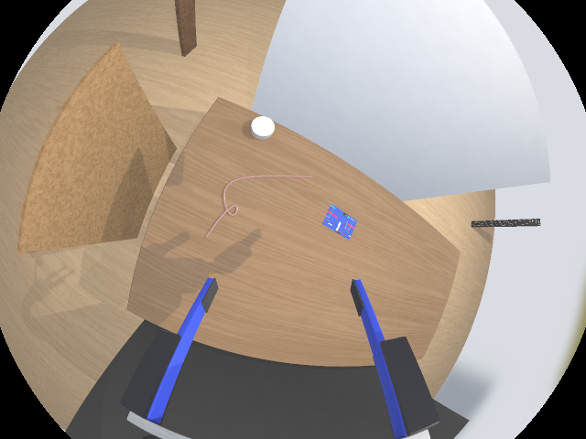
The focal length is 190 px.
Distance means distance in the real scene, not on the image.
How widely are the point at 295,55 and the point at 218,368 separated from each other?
1.04 meters

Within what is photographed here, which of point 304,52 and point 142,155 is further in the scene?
point 142,155

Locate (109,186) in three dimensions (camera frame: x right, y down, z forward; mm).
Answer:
(-658, -120, 468)

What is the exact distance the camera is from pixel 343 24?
12.79 inches

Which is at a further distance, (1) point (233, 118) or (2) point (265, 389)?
(2) point (265, 389)

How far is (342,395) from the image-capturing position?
46.4 centimetres

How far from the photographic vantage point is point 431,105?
1.490 ft

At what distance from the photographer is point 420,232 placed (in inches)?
22.17

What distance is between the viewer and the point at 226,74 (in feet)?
3.35

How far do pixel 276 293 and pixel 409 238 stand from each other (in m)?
0.44

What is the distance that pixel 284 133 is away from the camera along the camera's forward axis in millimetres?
422

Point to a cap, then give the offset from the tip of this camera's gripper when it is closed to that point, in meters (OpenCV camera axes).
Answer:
(262, 127), offset (-0.059, -0.251, 0.251)

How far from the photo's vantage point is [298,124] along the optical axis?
913mm

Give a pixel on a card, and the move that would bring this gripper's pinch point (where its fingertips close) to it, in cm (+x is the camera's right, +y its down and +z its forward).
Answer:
[340, 221], offset (12.1, -4.4, 32.0)

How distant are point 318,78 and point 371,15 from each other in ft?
1.07

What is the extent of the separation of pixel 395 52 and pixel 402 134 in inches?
14.86

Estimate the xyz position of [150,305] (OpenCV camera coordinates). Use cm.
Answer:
(-31.1, 18.7, 31.5)

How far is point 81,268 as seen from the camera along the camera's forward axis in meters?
0.68

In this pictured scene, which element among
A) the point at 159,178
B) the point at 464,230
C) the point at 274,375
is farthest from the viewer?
the point at 464,230
